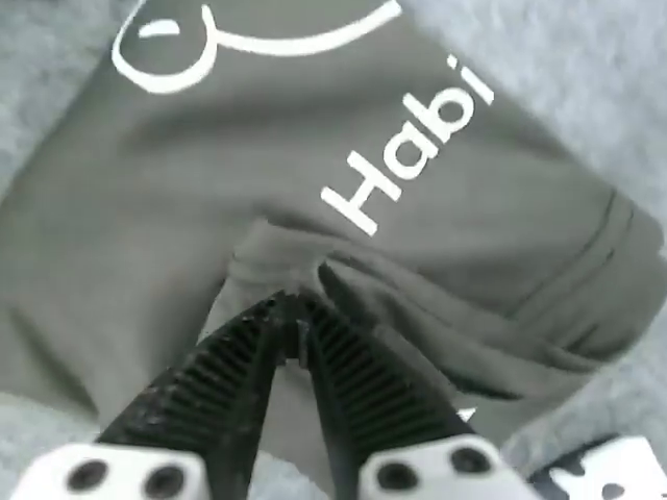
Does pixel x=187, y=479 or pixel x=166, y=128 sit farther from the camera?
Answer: The farther one is pixel x=166, y=128.
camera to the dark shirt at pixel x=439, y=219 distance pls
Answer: The dark shirt at pixel x=439, y=219 sits about 14.9 centimetres away.
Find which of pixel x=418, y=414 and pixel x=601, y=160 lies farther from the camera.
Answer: pixel x=601, y=160
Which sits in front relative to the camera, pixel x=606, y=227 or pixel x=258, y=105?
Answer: Pixel x=258, y=105 is in front.
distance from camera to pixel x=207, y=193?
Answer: That's 14.1 centimetres.
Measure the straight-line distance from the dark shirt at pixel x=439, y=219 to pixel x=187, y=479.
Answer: About 10.5 centimetres.
